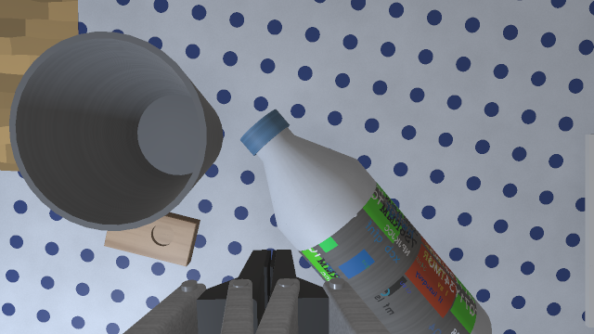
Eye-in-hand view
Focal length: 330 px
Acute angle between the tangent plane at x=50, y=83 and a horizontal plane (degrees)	81 degrees
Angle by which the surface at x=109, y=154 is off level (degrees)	81 degrees
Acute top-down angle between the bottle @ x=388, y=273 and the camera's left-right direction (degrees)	49 degrees
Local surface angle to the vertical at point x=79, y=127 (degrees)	9 degrees
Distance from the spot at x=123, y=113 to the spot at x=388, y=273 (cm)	19 centimeters
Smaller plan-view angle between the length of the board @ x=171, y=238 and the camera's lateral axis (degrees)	14 degrees
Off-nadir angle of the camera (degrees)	5 degrees
